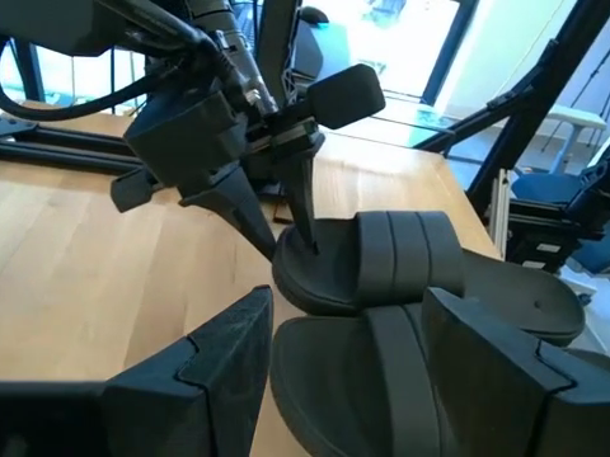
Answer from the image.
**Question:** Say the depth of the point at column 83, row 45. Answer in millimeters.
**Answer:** About 166 mm

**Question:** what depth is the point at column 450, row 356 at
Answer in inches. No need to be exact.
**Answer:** About 3 in

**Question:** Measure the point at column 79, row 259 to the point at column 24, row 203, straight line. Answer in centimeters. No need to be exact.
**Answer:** About 12 cm

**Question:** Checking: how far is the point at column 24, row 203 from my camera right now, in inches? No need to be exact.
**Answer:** About 20 in

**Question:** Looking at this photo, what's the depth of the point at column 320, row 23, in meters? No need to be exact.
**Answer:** About 1.34 m

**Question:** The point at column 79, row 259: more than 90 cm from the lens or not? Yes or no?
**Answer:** No

